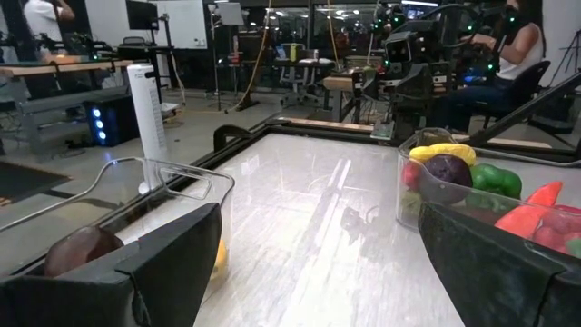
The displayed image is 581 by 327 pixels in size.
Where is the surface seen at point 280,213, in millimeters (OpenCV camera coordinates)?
(-20, 72, 449)

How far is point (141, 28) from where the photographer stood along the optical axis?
366.2 cm

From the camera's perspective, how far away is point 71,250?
25.9 cm

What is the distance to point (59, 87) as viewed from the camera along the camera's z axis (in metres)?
3.064

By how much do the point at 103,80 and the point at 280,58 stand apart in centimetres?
222.3

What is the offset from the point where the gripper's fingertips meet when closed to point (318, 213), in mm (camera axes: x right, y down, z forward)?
(28, 53, 340)

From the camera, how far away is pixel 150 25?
12.256 feet

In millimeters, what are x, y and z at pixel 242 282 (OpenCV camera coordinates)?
(-55, 126, 320)

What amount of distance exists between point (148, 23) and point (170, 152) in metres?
1.892

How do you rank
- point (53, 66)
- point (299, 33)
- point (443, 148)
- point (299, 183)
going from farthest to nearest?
point (299, 33) > point (53, 66) > point (299, 183) > point (443, 148)

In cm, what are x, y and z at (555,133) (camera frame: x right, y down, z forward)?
(312.1, -38.8, 346.8)

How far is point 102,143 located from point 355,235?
354.7cm

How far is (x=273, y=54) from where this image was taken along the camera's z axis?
4091mm

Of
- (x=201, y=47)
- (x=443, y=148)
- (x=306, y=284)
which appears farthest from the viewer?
(x=201, y=47)

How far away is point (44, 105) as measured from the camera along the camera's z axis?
2.829 meters

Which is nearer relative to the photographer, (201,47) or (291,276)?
(291,276)

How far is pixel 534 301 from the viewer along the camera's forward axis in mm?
61

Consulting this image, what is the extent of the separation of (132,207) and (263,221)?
18.7 centimetres

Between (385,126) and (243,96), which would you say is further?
(243,96)

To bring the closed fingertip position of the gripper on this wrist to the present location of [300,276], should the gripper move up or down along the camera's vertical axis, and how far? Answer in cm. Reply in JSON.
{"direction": "down", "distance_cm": 10.4}

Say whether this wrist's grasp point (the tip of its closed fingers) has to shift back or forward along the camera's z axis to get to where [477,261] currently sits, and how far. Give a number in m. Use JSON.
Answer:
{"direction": "back", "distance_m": 0.032}

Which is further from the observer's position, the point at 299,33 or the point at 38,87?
the point at 299,33

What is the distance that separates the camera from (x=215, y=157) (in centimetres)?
61.8

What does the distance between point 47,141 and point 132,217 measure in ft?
11.419

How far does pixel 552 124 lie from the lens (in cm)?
347.5

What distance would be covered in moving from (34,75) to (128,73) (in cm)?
170.7

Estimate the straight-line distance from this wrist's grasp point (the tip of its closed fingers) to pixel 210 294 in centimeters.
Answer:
24.1
